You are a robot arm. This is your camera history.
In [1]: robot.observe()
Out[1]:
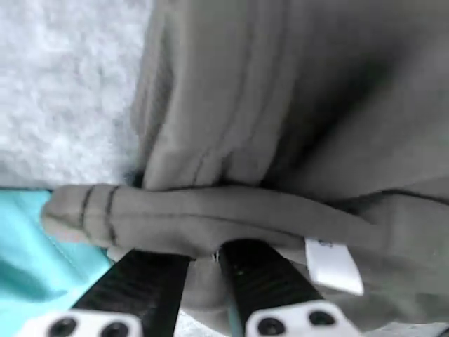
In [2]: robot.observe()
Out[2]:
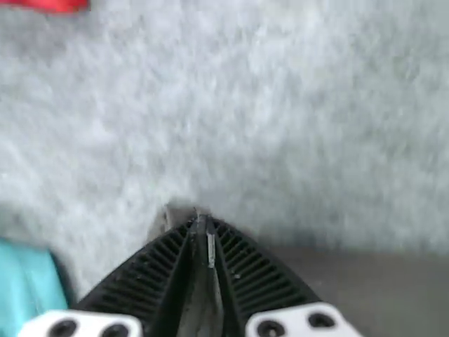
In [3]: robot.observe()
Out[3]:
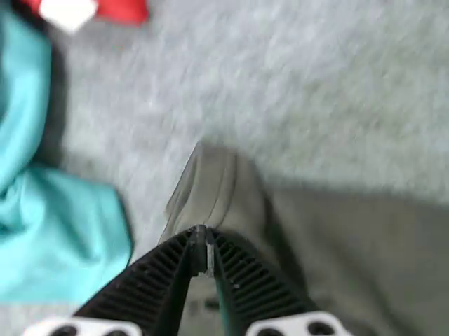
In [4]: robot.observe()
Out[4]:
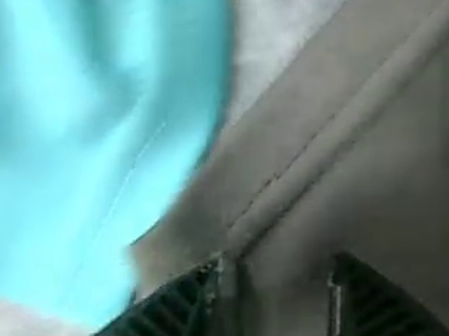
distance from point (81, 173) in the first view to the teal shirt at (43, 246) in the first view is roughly 0.03 meters
